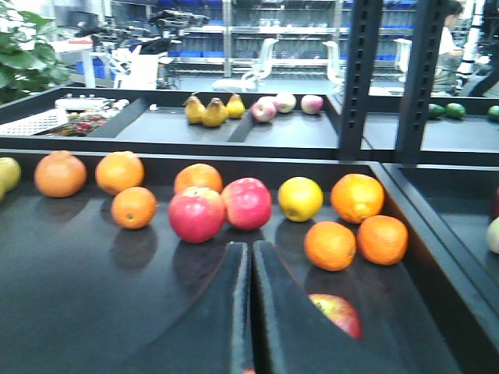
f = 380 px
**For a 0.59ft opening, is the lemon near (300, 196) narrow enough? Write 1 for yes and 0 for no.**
1

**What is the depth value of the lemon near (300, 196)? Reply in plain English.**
From the look of it, the lemon near (300, 196) is 2.3ft from the camera.

